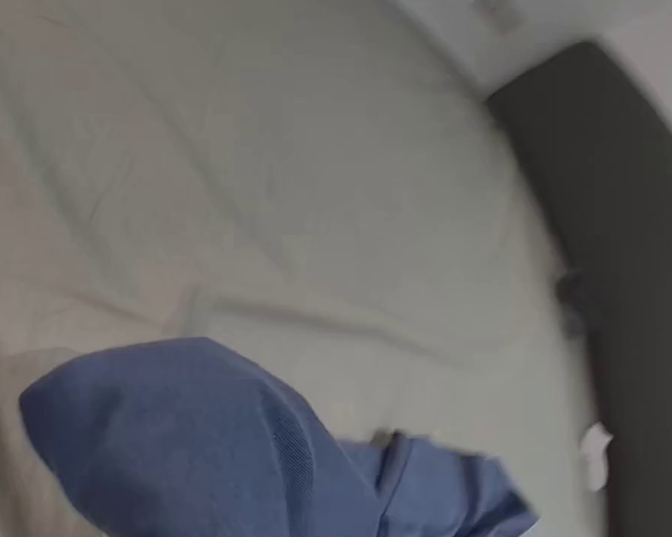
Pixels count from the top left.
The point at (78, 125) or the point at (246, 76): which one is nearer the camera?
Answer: the point at (78, 125)
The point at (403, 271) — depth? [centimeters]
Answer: 42.2cm
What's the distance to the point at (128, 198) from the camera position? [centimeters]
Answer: 24.5cm
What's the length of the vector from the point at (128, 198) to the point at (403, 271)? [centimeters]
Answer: 26.5cm
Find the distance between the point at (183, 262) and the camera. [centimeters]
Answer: 25.2cm
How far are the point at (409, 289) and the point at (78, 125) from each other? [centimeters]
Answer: 31.4cm
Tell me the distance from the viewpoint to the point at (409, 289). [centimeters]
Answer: 41.5cm
